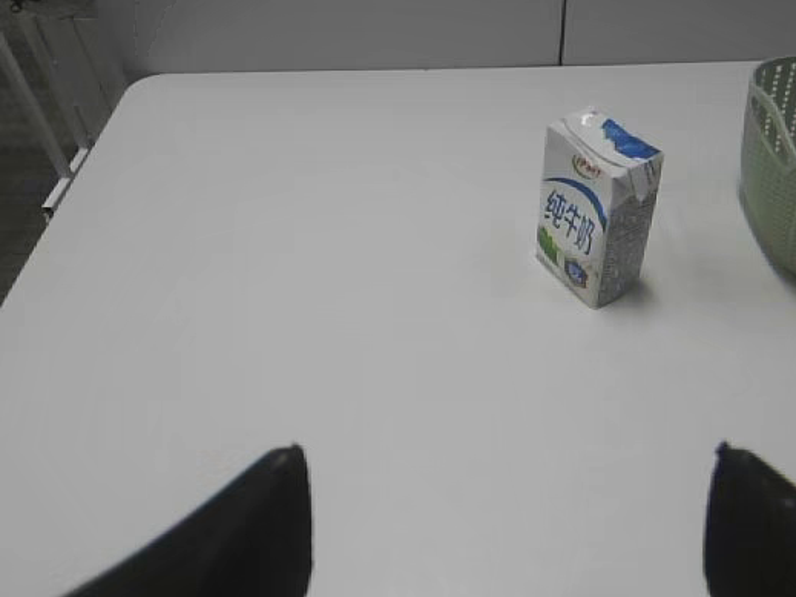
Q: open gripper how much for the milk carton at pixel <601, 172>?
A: 2.9 in.
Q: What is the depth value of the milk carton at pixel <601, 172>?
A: 16.9 in.
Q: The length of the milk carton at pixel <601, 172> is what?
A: 4.7 in.
